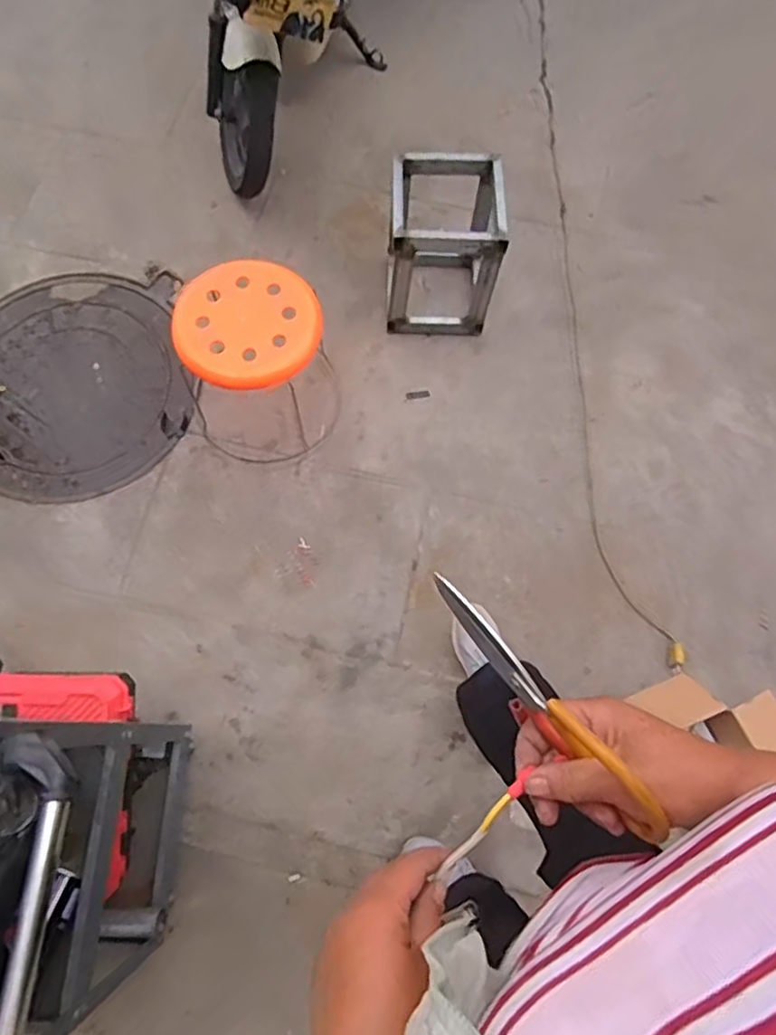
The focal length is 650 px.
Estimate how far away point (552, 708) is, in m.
0.399
